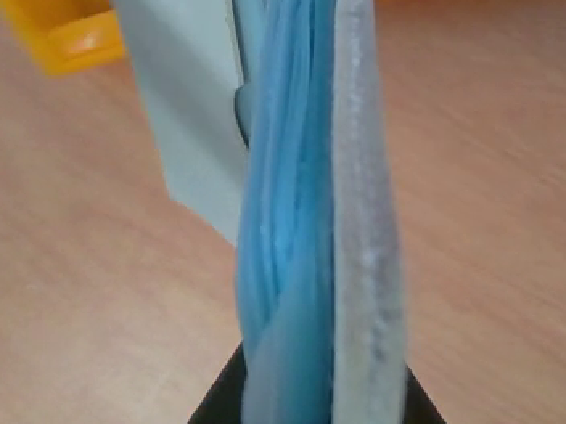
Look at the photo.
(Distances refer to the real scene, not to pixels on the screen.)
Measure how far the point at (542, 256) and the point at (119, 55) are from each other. Approx. 257mm
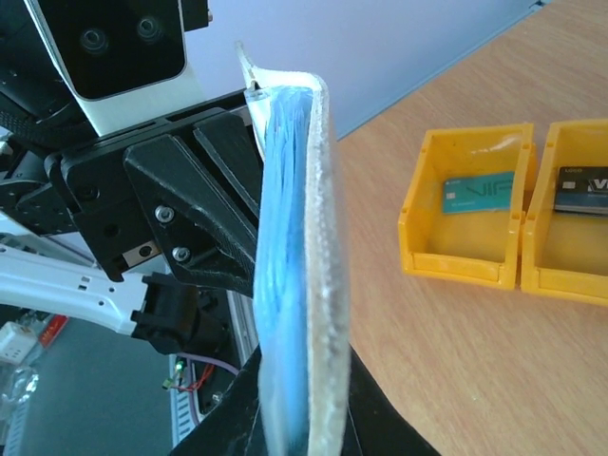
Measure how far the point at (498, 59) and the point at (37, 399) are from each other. Approx. 1000mm
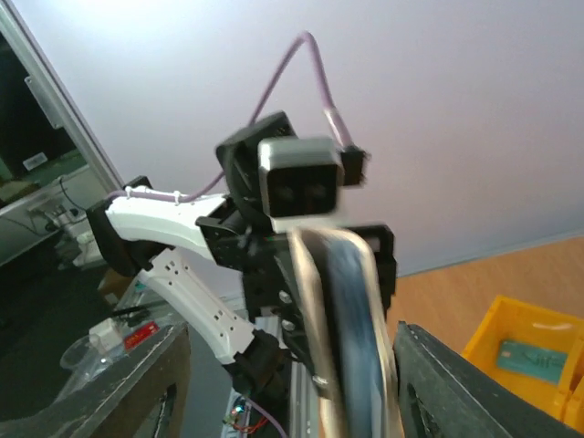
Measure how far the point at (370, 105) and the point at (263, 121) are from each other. Approx. 442mm
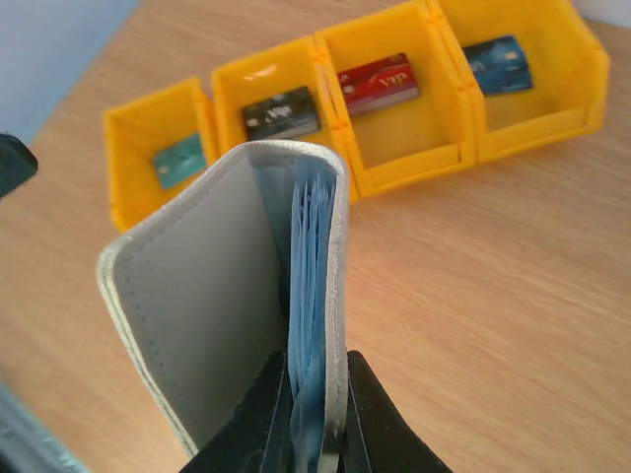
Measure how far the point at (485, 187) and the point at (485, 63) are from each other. Approx. 152mm
